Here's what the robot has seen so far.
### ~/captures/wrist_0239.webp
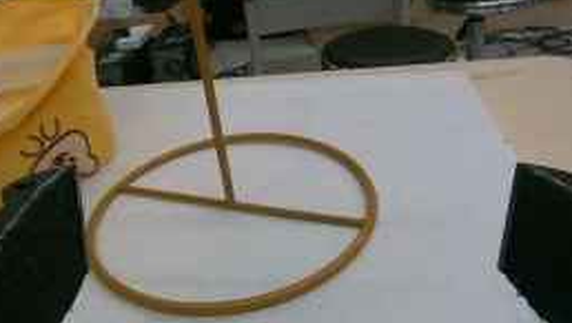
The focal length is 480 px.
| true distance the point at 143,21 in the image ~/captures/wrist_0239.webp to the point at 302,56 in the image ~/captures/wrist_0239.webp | 84.9 cm |
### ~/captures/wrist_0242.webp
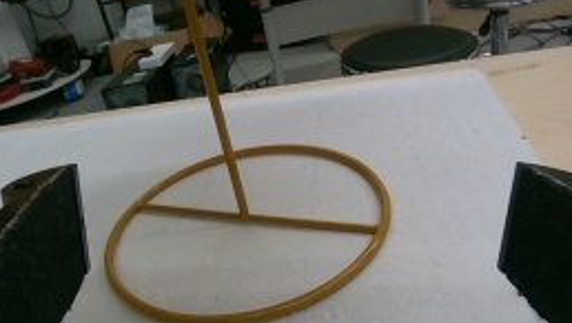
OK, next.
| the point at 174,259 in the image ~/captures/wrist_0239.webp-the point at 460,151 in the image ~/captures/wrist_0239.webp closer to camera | the point at 174,259 in the image ~/captures/wrist_0239.webp |
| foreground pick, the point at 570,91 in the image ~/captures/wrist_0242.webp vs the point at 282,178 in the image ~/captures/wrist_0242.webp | the point at 282,178 in the image ~/captures/wrist_0242.webp |
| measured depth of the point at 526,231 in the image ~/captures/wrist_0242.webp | 9.5 cm |
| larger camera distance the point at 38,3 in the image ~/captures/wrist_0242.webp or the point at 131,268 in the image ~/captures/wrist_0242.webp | the point at 38,3 in the image ~/captures/wrist_0242.webp |
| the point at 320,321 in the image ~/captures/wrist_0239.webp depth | 19.4 cm |
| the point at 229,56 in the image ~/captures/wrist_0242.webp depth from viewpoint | 271.8 cm |
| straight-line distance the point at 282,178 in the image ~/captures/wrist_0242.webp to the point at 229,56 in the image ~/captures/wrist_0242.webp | 250.8 cm |
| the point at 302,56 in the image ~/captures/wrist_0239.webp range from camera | 252.2 cm |
